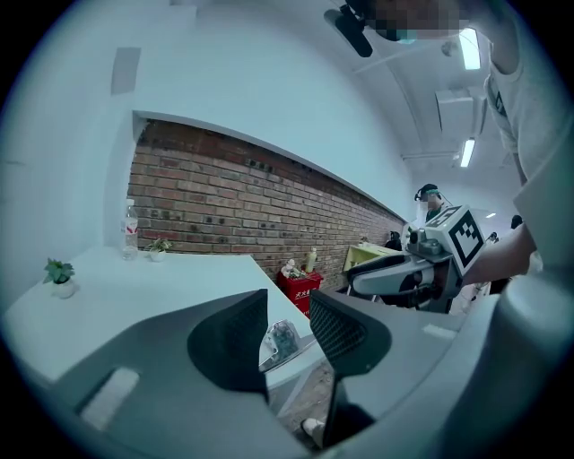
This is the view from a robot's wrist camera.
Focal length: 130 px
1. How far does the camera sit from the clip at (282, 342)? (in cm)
It's 21.1 cm away.
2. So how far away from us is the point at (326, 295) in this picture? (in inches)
Roughly 4.1 in from the viewpoint.
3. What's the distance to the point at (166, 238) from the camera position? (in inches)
Roughly 24.2 in from the viewpoint.
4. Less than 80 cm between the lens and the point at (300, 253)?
No.
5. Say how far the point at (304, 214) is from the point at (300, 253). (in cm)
Straight line: 34.2 cm.
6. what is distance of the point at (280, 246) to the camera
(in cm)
Around 105.6 cm.
